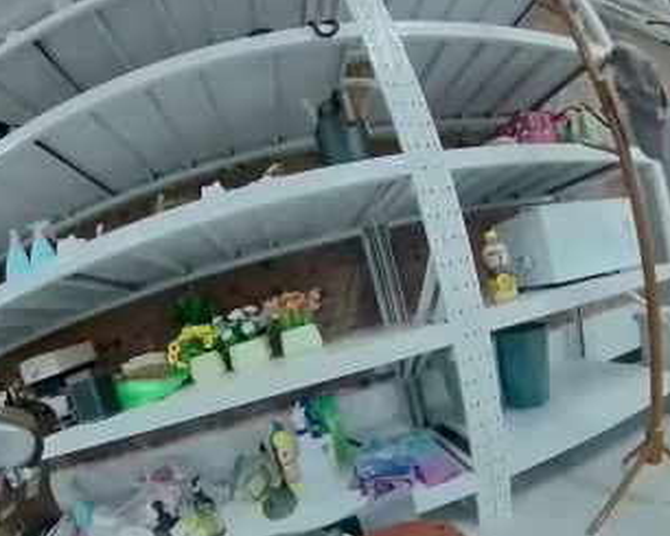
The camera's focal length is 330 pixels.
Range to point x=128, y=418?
~65.0cm

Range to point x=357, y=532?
~37.3cm

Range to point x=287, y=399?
~132.3cm

